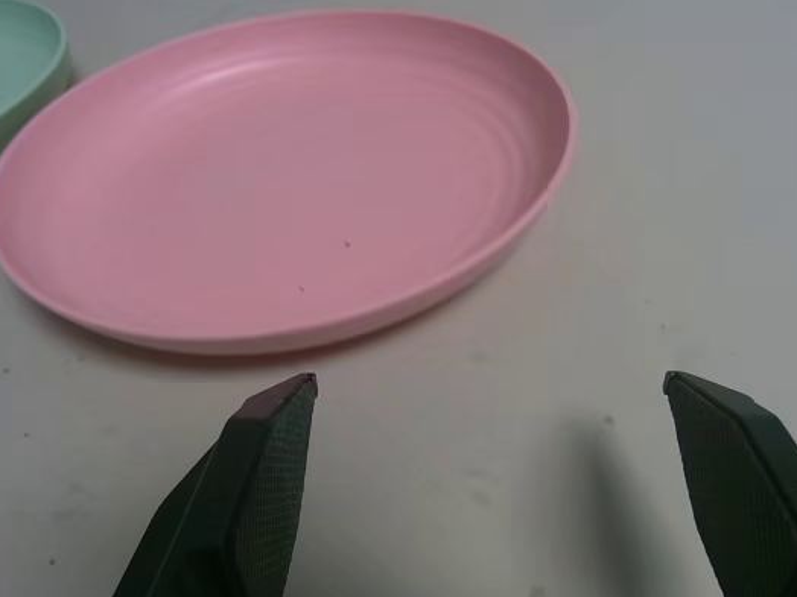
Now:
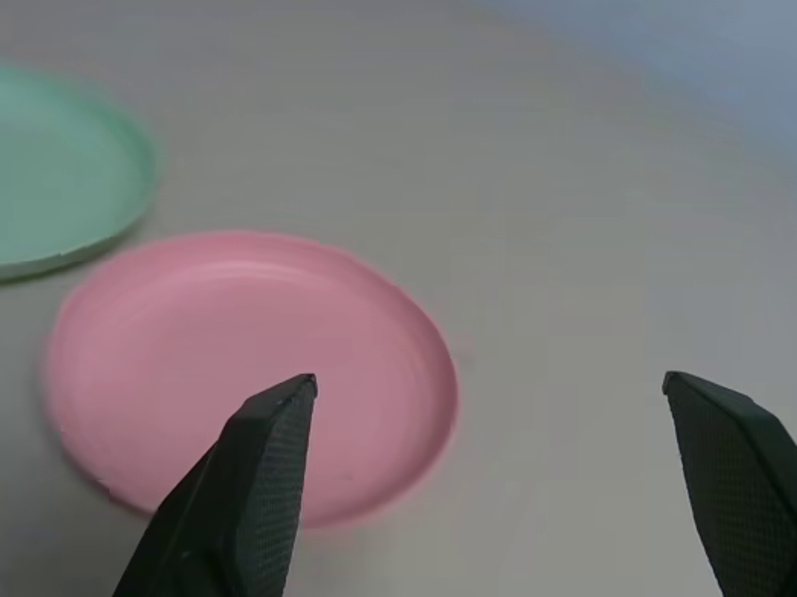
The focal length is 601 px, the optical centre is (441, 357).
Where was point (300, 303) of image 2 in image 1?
[325, 101]
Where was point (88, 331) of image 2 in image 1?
[89, 208]
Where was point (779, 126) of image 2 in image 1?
out of view
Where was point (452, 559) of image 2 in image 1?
[652, 287]
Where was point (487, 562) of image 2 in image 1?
[700, 276]
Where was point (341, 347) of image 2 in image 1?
[395, 125]
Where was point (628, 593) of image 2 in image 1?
out of view
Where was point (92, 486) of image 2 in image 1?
[158, 359]
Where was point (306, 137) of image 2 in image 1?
out of view
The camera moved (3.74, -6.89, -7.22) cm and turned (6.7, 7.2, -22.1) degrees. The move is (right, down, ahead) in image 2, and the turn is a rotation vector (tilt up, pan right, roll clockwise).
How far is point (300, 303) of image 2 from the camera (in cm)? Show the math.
In image 1: (325, 101)
Lens distortion: small
Corrected for the turn = (325, 101) rotated by (-6.7, -7.2, 22.1) degrees = (344, 137)
Shift in y = 137 − 303 = -166 px
Pixels from centre = 137 − 357 = -220 px
Depth = (focal length × move down − pixels from centre × move ahead) / shift = (601 × (-6.89) − (-220) × (-7.22)) / (-166) = (-4140.89 − 1588.4) / (-166) = -5729.29 / (-166) = 34.5 cm
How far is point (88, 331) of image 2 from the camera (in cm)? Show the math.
In image 1: (89, 208)
Lens distortion: small
Corrected for the turn = (89, 208) rotated by (-6.7, -7.2, 22.1) degrees = (71, 131)
Shift in y = 131 − 331 = -200 px
Pixels from centre = 131 − 357 = -226 px
Depth = (focal length × move down − pixels from centre × move ahead) / shift = (601 × (-6.89) − (-226) × (-7.22)) / (-200) = (-4140.89 − 1631.72) / (-200) = -5772.61 / (-200) = 28.9 cm
